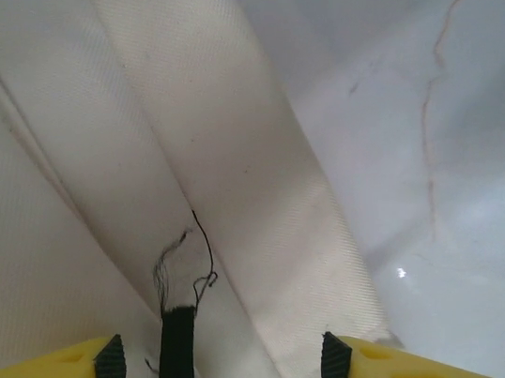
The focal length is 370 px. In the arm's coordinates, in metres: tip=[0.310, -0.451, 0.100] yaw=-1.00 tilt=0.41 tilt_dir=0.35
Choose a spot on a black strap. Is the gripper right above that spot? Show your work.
Black strap: pixel (175, 370)
Going straight down, the gripper lands at: (214, 321)
Error right in the image ≈ -0.012 m
Error up in the image ≈ -0.010 m
Image right, in the arm's axes = (cos(yaw), sin(yaw)) = (cos(-1.00), sin(-1.00)) = (0.540, -0.841)
Image up, in the arm's axes = (-sin(yaw), cos(yaw)) = (0.841, 0.540)
Move = error right · image right + error up · image up = -0.012 · (0.540, -0.841) + (-0.010) · (0.841, 0.540) = (-0.015, 0.005) m
Target = tip + move = (0.310, -0.451) + (-0.015, 0.005) = (0.295, -0.446) m
Length of the move = √((-0.015)² + 0.005²) = 0.016 m
Lined up (within 0.02 m)? 0.016 < 0.02, so yes
